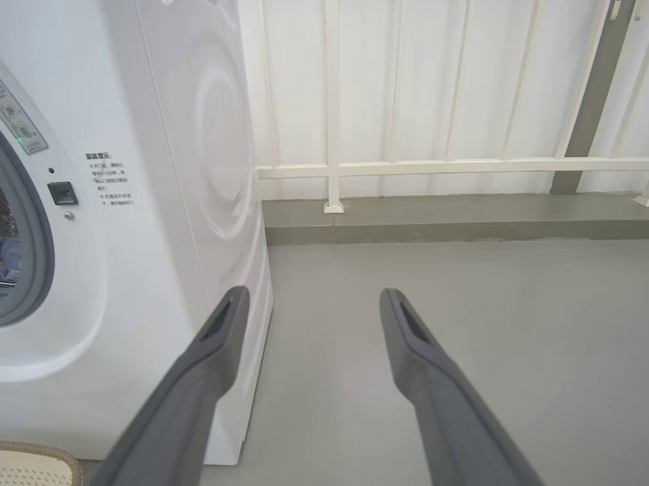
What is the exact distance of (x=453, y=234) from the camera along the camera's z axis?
1.060 metres

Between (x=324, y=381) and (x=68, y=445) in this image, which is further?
(x=324, y=381)

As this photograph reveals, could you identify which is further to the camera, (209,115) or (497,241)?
(497,241)

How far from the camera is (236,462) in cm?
47.4

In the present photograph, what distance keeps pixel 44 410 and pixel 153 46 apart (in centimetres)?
47.9

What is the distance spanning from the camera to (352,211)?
111.9cm

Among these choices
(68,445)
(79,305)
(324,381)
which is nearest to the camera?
(79,305)

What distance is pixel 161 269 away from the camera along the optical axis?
303 millimetres

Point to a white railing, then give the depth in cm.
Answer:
[480, 165], 107.2 cm

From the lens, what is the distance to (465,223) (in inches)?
40.86

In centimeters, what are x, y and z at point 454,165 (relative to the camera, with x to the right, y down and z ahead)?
(40.8, -24.7, 106.4)

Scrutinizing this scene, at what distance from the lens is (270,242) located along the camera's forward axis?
107.2 centimetres

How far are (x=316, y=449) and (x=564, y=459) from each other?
365mm

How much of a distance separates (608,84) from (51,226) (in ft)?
4.522

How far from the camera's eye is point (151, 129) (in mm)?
267

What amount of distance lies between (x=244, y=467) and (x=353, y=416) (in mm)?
190

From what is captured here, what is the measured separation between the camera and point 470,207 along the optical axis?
1.122 m

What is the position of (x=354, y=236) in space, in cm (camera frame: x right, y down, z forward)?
(9.5, -2.1, 106.1)
